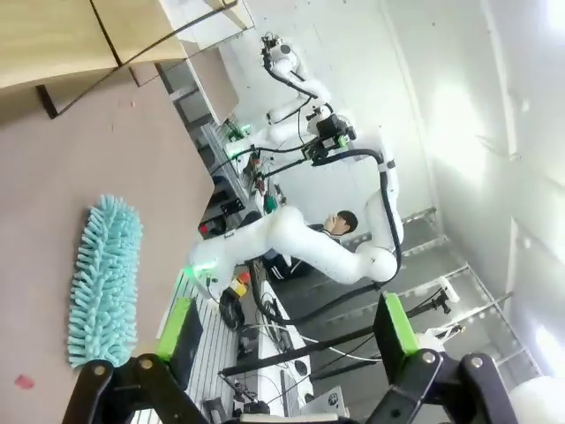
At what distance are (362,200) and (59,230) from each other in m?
3.967

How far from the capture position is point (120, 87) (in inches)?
26.83

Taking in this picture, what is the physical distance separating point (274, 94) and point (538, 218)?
289.5 centimetres

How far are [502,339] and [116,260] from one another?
9.976 feet

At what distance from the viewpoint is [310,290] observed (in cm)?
381.3

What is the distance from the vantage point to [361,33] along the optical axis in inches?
121.58

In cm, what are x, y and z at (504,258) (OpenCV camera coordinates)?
(207.9, 38.8, 249.5)

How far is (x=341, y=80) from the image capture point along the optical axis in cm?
337.9

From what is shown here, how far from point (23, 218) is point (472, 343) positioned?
10.209 ft

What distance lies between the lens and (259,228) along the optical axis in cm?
102.8

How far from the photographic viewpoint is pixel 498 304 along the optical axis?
8.403 feet

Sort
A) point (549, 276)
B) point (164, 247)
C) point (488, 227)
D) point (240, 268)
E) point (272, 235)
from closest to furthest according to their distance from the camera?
point (164, 247) < point (272, 235) < point (240, 268) < point (549, 276) < point (488, 227)

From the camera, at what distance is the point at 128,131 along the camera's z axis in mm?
672

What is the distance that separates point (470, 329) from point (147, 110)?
303.1 cm

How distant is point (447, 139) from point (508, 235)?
1199 mm

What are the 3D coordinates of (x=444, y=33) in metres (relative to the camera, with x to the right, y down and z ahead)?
(1.319, -1.505, 2.085)

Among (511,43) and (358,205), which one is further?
(358,205)

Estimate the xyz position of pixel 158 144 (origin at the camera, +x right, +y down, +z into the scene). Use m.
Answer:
(-0.337, -0.196, 0.805)

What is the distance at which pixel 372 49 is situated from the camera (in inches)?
124.55

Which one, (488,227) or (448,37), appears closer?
(448,37)

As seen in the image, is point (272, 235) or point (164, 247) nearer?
point (164, 247)

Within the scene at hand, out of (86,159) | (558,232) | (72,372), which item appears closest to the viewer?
(72,372)

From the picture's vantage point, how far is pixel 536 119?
1480mm
